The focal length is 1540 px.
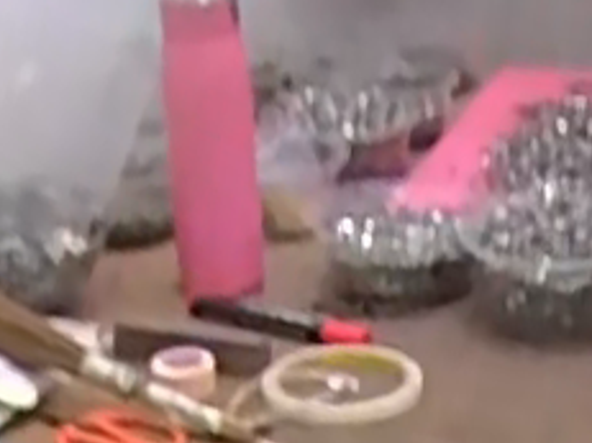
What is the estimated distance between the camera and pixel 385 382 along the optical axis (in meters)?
0.955

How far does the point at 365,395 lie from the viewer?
94.0 centimetres

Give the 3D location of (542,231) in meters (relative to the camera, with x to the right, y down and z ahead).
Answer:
(0.163, 0.007, 1.020)

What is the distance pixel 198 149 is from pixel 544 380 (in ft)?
1.041

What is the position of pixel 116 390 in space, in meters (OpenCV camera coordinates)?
(-0.108, 0.102, 0.924)

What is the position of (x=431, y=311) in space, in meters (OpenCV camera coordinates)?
(0.094, 0.062, 1.066)

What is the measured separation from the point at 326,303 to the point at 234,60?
178mm

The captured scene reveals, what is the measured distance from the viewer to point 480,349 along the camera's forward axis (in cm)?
101.2

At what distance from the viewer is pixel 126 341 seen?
1.048m

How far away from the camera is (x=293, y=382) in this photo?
3.104 feet

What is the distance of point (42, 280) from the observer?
1038 mm

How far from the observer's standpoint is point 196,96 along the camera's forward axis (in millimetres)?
1080

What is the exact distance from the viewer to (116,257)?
112.3cm

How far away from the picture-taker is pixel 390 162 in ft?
4.575
